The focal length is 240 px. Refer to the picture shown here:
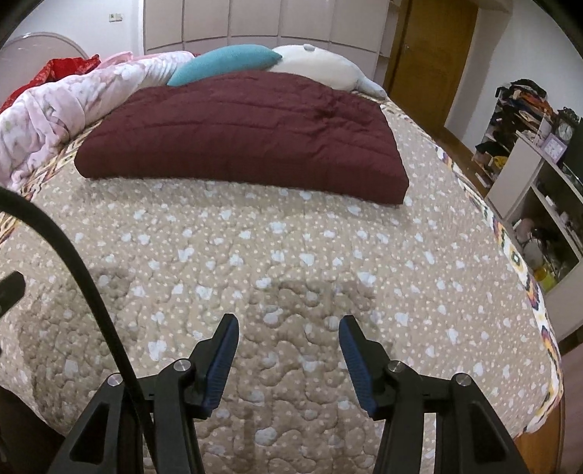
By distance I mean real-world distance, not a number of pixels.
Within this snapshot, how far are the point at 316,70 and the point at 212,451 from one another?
997mm

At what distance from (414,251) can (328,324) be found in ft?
0.451

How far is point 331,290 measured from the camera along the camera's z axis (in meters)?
0.199

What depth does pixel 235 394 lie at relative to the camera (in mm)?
133

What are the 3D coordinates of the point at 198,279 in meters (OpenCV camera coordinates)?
(-0.081, 0.036, 0.194)

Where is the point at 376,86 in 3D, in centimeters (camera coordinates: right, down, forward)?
(33.9, -61.6, 77.9)

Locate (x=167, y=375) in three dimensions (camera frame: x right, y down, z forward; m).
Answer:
(-0.043, 0.047, 0.064)

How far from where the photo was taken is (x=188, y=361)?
2.84 inches

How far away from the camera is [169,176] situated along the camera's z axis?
291mm

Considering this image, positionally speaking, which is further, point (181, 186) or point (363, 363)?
point (181, 186)

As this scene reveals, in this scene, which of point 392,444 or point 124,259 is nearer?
point 392,444

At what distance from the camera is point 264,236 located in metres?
0.234

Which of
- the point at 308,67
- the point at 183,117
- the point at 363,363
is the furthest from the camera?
the point at 308,67

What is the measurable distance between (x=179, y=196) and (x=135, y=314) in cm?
15.8

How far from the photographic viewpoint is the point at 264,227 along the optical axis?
244mm

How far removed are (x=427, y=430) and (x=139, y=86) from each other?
1.174m

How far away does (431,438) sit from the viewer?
11.0 centimetres

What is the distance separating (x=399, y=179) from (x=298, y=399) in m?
0.250

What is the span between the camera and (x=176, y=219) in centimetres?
24.3

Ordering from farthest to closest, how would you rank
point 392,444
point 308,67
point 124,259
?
point 308,67 → point 124,259 → point 392,444

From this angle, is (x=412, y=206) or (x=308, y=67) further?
(x=308, y=67)

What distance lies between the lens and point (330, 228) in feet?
0.816

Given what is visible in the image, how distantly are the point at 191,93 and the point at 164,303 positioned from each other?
33.9 centimetres
